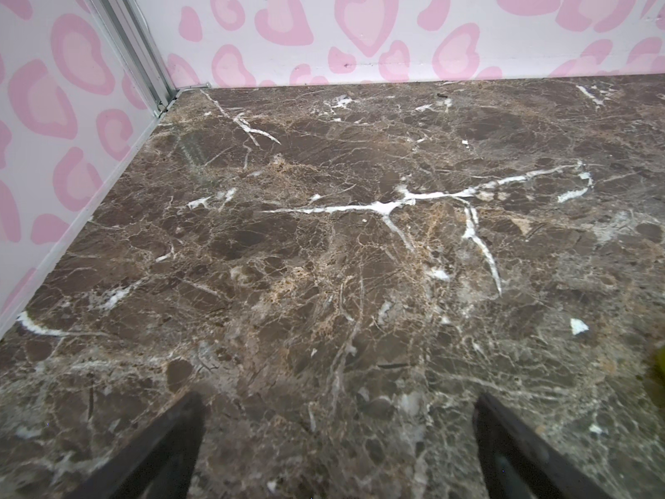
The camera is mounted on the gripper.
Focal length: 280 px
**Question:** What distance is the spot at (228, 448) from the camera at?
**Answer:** The camera is 14.4cm from the spot at (228, 448).

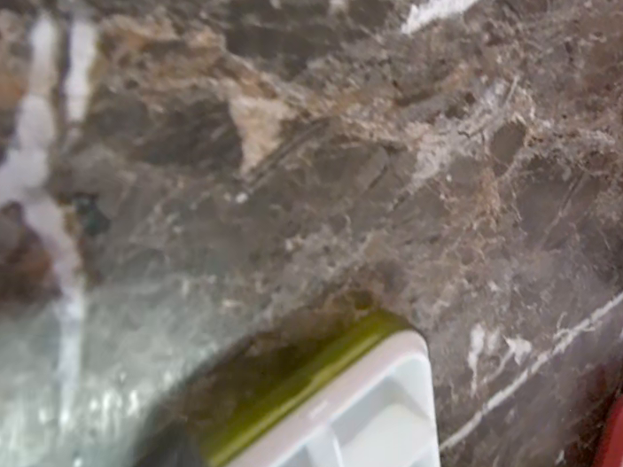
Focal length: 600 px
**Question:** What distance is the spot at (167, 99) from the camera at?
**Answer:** The camera is 11.3cm from the spot at (167, 99).

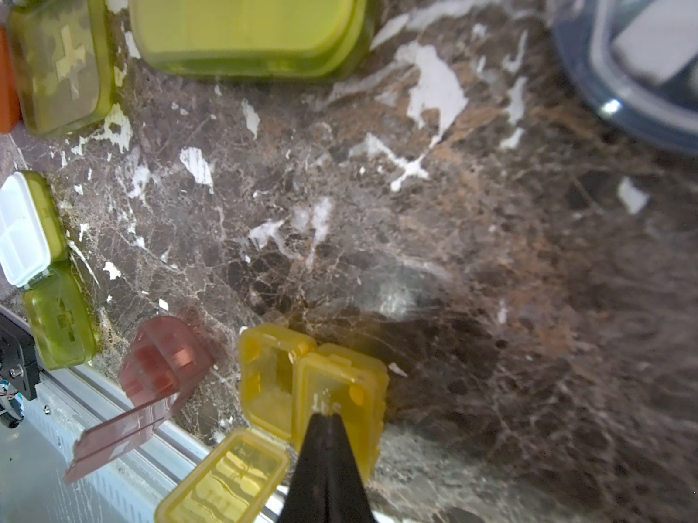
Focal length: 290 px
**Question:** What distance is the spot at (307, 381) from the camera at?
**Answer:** The camera is 10.0cm from the spot at (307, 381).

